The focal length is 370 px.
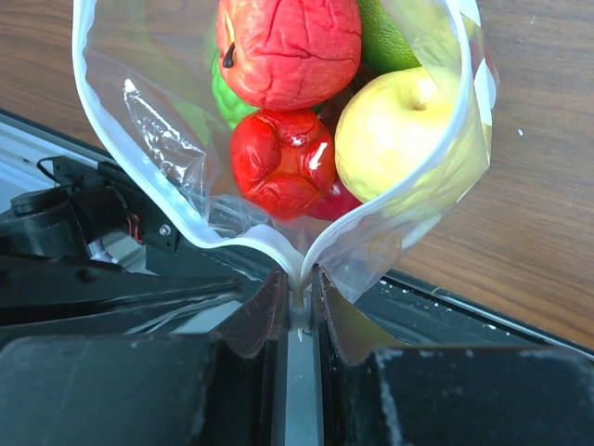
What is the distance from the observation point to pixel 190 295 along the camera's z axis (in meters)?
0.198

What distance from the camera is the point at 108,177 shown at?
0.460m

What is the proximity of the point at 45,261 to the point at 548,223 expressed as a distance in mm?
358

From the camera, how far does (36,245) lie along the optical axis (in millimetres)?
347

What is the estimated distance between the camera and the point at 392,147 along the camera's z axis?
0.164 m

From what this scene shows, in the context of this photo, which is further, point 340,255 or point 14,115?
point 14,115

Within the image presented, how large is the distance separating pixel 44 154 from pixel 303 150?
47.2cm

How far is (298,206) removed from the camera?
19.5 cm

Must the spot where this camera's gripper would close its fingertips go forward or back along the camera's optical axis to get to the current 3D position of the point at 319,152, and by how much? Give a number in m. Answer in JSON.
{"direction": "forward", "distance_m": 0.040}

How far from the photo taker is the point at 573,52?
25.7 cm

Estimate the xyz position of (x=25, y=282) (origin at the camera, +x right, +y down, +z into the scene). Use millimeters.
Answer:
(-121, 23, 156)

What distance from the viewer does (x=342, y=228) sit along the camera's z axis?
0.145m

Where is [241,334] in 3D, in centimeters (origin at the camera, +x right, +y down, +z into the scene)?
(-1.4, 2.3, 8.0)

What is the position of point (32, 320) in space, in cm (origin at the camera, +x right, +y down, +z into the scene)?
(-11.7, 3.9, 15.5)

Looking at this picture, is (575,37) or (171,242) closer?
(575,37)

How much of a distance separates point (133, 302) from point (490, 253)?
0.300 metres

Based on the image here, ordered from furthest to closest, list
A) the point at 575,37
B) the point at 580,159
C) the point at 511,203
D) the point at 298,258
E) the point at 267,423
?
1. the point at 511,203
2. the point at 580,159
3. the point at 575,37
4. the point at 298,258
5. the point at 267,423

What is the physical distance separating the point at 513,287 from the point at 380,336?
0.318 metres

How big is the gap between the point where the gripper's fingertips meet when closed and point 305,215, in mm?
62

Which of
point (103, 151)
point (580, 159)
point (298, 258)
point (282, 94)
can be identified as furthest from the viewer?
point (103, 151)

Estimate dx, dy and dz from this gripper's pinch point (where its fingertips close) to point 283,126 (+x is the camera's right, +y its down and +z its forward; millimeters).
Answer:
(-9, -69, 34)

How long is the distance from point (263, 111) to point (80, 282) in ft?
0.398

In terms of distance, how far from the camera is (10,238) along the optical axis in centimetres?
34.0

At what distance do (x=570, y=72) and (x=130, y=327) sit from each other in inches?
13.14

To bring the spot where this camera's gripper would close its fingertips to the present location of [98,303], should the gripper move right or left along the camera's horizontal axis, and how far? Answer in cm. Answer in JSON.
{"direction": "left", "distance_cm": 9.7}

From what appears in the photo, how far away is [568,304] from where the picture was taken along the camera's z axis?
32.9cm

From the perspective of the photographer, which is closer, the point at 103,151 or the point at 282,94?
the point at 282,94
